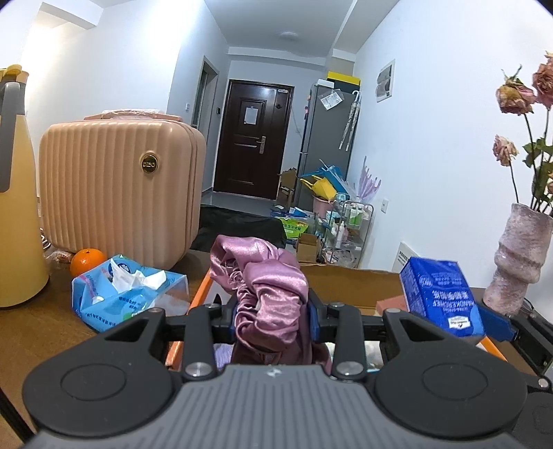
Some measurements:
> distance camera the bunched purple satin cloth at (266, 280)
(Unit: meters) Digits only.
0.108
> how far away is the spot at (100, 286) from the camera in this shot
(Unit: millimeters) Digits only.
254
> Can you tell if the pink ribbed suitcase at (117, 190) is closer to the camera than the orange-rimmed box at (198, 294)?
No.
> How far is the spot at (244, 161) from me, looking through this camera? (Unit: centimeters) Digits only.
454.3
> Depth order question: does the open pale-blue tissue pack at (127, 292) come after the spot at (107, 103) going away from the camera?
No.
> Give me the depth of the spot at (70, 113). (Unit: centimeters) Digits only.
213.8
